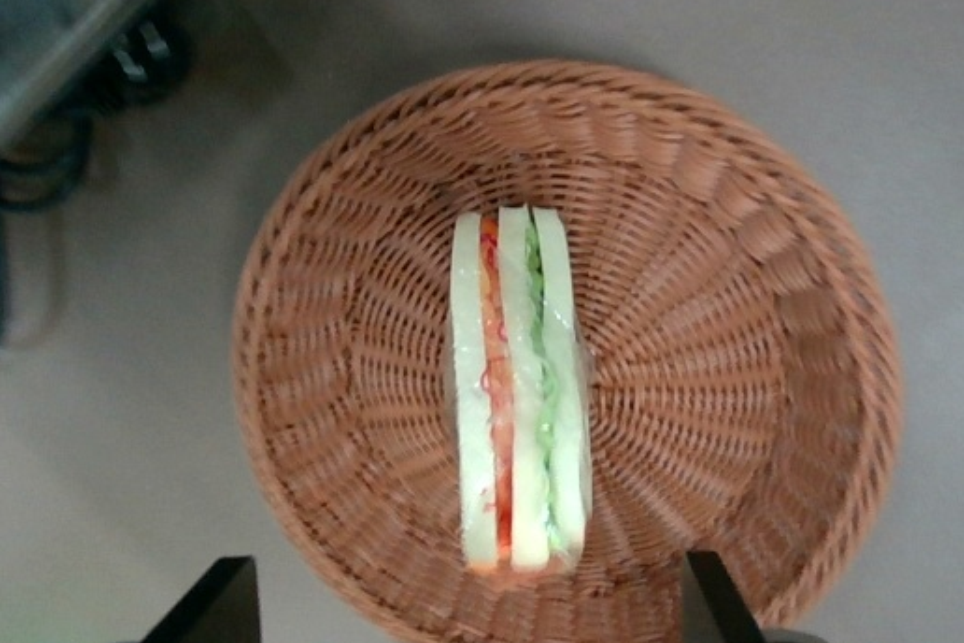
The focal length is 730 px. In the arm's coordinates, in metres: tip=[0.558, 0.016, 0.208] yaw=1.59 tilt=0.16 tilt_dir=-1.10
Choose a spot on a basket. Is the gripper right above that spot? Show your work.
Basket: at (751, 240)
Going straight down, the gripper lands at: (583, 380)
Error right in the image: about 0.069 m
Error up in the image: about 0.047 m
Image right, in the arm's axes = (cos(yaw), sin(yaw)) = (cos(1.59), sin(1.59)) = (-0.019, 1.000)
Image up, in the arm's axes = (-sin(yaw), cos(yaw)) = (-1.000, -0.019)
Move = error right * image right + error up * image up = 0.069 * (-0.019, 1.000) + 0.047 * (-1.000, -0.019) = (-0.048, 0.068) m
Target = tip + move = (0.558, 0.016) + (-0.048, 0.068) = (0.510, 0.084) m
Length of the move = sqrt((-0.048)^2 + 0.068^2) = 0.083 m
Lined up (within 0.02 m)? 0.083 >= 0.02, so no
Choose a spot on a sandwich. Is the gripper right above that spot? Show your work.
Sandwich: at (514, 415)
Going straight down, the gripper lands at: (583, 380)
Error right in the image: about -0.024 m
Error up in the image: about -0.011 m
Image right, in the arm's axes = (cos(yaw), sin(yaw)) = (cos(1.59), sin(1.59)) = (-0.019, 1.000)
Image up, in the arm's axes = (-sin(yaw), cos(yaw)) = (-1.000, -0.019)
Move = error right * image right + error up * image up = -0.024 * (-0.019, 1.000) + (-0.011) * (-1.000, -0.019) = (0.011, -0.024) m
Target = tip + move = (0.558, 0.016) + (0.011, -0.024) = (0.569, -0.008) m
Length of the move = sqrt(0.011^2 + (-0.024)^2) = 0.026 m
Lined up (within 0.02 m)? 0.026 >= 0.02, so no
